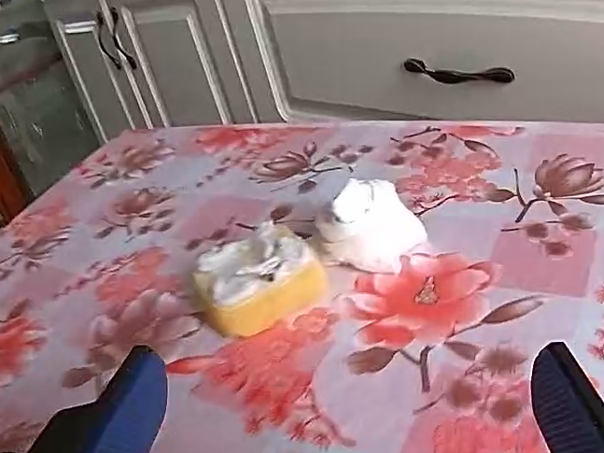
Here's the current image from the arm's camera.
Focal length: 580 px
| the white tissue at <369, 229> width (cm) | 4.8 |
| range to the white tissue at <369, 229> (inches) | 11.8 |
